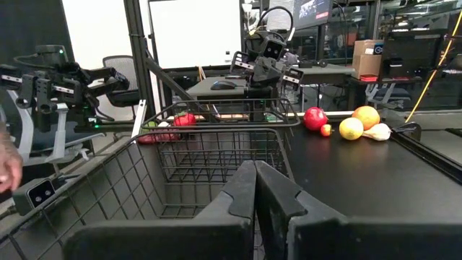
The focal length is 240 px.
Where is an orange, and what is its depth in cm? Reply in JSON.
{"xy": [366, 114], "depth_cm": 64.8}
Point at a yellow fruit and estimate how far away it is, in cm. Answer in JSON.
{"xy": [351, 128], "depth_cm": 61.8}
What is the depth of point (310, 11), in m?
1.288
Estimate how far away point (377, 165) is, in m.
0.492
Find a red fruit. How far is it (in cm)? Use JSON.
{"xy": [315, 118], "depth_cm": 68.9}
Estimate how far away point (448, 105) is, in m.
2.619
